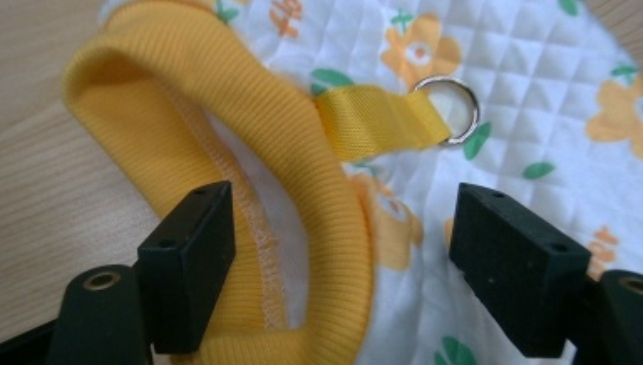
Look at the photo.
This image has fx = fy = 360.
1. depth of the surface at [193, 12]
About 9.3 centimetres.
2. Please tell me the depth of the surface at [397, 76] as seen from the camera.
About 12.7 centimetres.
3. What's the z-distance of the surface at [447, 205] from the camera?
About 11.5 centimetres.
